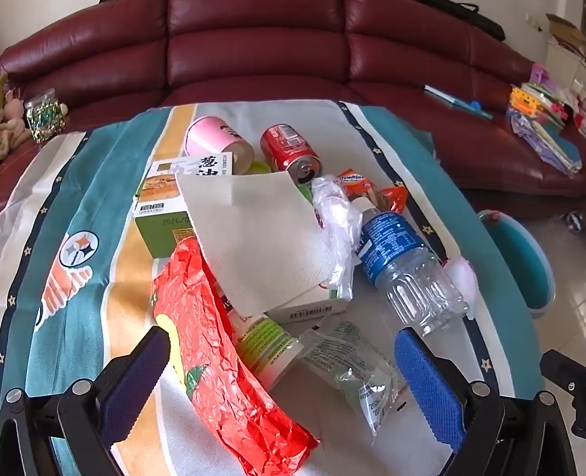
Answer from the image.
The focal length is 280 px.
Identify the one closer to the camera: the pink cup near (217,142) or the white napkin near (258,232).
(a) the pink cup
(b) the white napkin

(b) the white napkin

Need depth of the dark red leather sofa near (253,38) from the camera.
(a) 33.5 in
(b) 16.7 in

(a) 33.5 in

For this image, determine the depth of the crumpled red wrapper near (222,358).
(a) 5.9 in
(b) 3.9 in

(a) 5.9 in

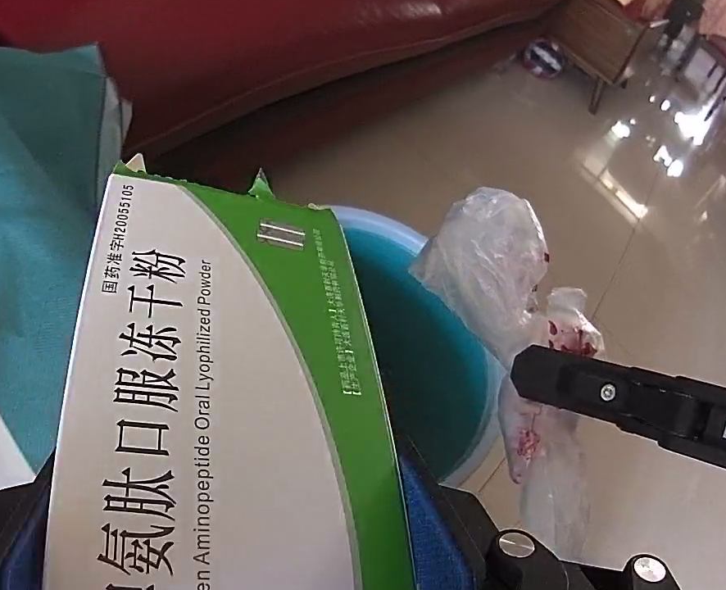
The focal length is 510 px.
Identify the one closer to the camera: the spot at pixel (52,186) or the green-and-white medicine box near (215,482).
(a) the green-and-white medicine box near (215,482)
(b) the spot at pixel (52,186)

(a) the green-and-white medicine box near (215,482)

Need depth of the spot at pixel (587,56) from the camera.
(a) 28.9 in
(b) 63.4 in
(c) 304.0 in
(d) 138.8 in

(b) 63.4 in

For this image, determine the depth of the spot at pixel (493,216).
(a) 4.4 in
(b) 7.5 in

(b) 7.5 in

